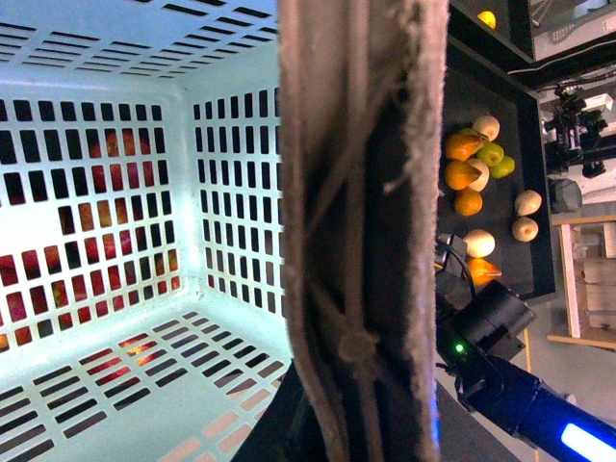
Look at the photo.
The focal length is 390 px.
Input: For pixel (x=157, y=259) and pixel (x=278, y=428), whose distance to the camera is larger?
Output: pixel (x=157, y=259)
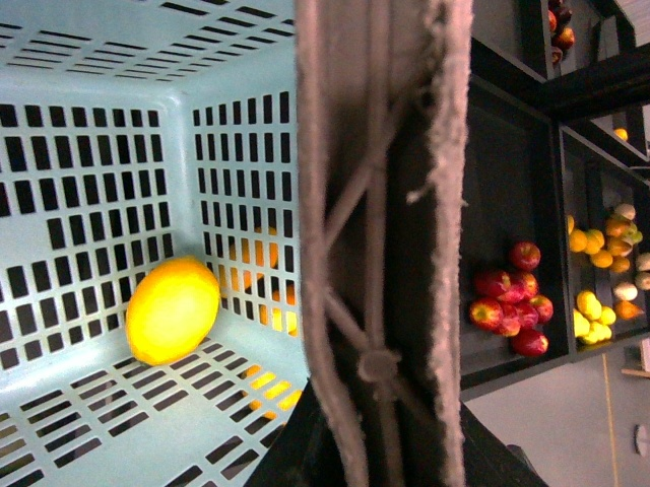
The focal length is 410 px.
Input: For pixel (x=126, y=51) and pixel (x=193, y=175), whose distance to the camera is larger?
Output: pixel (x=193, y=175)
